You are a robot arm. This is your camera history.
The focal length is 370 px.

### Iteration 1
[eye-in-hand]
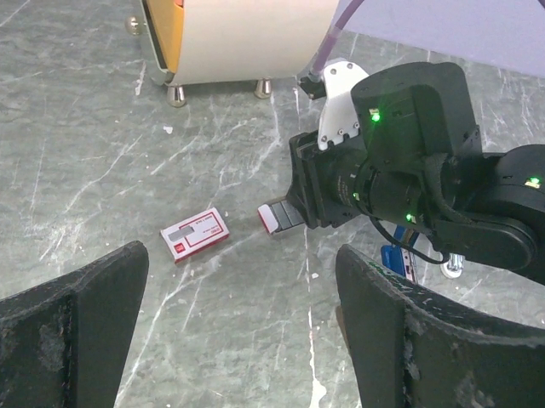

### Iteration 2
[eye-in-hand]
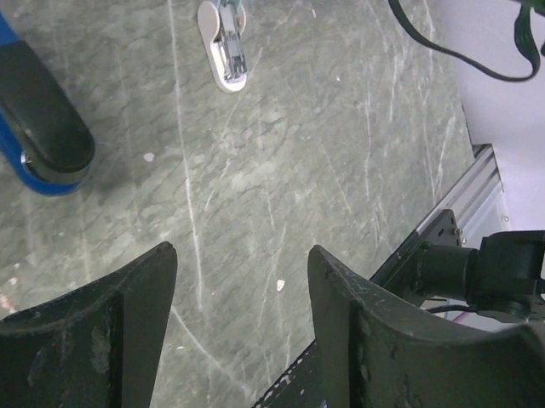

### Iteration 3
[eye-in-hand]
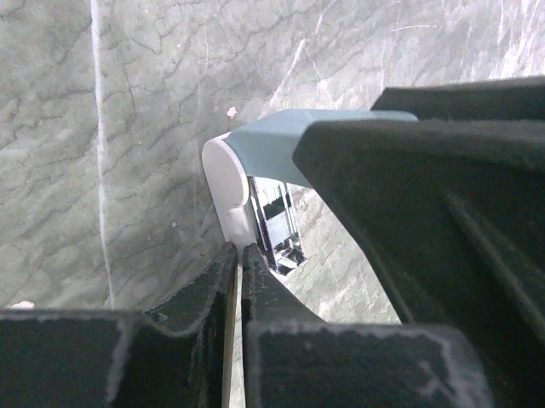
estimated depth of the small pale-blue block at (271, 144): 4.3 inches
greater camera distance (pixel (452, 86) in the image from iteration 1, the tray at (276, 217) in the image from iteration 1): The tray at (276, 217) in the image from iteration 1
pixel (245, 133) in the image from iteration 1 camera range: 19.7 inches
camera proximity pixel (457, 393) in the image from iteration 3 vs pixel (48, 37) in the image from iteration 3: Pixel (457, 393) in the image from iteration 3
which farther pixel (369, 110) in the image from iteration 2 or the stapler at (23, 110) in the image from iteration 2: Pixel (369, 110) in the image from iteration 2
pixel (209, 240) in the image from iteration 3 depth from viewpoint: 5.8 inches
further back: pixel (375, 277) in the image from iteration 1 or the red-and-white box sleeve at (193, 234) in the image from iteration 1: The red-and-white box sleeve at (193, 234) in the image from iteration 1
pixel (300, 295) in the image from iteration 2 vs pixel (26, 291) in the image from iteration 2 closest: Pixel (26, 291) in the image from iteration 2
